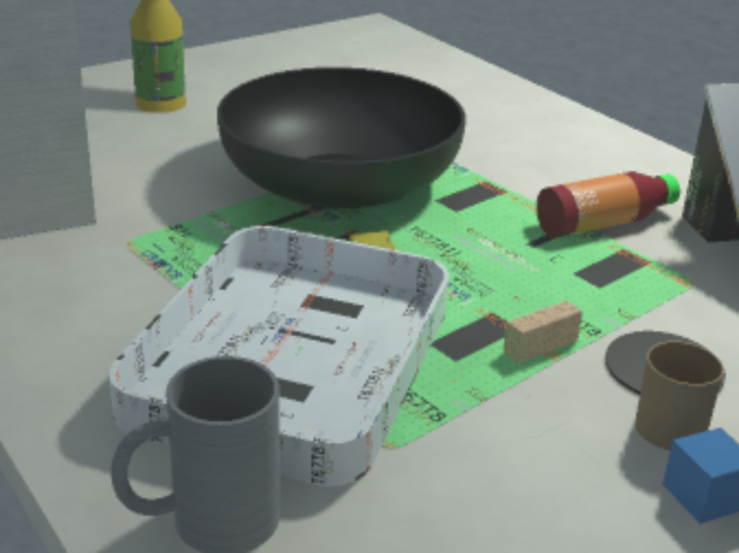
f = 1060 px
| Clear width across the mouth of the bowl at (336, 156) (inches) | 9.4 |
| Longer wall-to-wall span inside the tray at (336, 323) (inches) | 9.8 |
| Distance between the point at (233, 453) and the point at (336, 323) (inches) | 10.5 |
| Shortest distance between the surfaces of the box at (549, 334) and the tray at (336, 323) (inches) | 2.2 |
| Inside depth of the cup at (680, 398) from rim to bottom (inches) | 2.1 |
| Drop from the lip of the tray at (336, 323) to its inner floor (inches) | 1.3 |
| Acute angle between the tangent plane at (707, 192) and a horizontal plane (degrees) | 89 |
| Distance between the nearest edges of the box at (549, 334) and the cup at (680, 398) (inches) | 3.5 |
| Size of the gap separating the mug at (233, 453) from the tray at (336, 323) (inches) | 0.5 |
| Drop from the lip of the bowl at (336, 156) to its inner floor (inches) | 3.0 |
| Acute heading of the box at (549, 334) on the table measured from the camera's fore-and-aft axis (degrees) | 55 |
